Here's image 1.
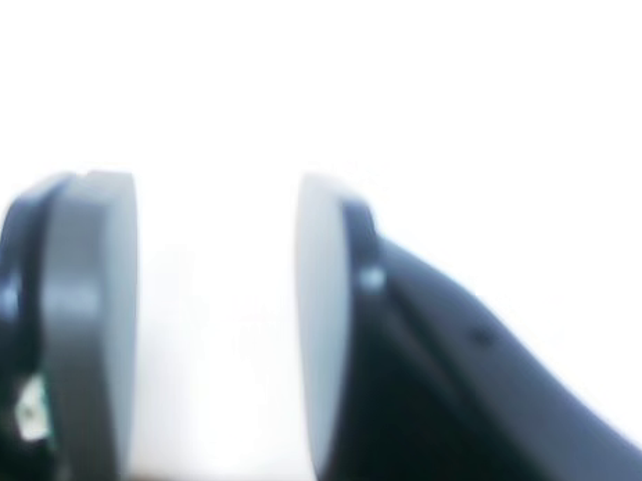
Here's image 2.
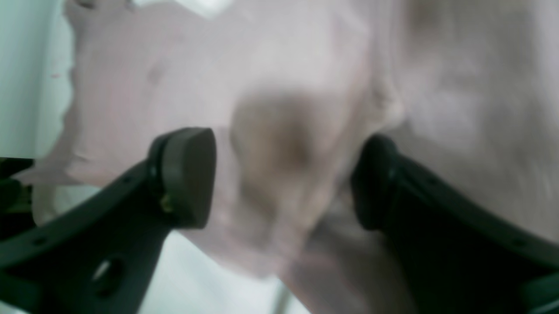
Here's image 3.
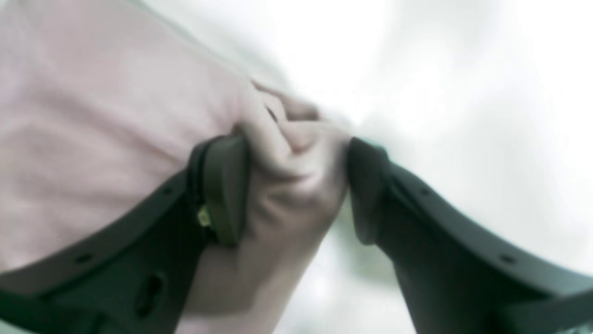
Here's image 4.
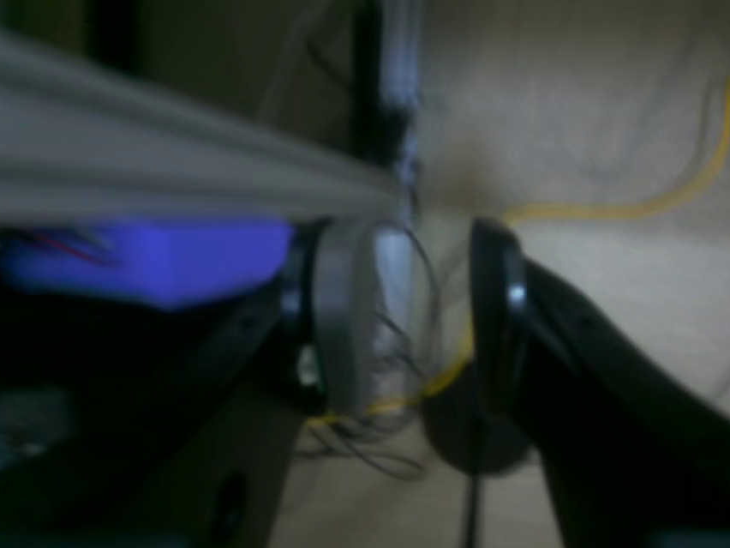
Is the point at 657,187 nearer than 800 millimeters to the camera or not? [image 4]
yes
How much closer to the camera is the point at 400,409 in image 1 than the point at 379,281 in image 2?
27 millimeters
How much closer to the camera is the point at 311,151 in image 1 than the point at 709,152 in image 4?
288 millimeters
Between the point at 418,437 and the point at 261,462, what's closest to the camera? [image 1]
the point at 418,437
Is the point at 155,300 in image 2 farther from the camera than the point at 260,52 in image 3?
yes
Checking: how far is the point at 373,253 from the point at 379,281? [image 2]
12 millimeters
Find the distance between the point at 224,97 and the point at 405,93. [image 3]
88 millimeters
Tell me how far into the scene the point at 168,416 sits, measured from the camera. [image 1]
174 millimeters
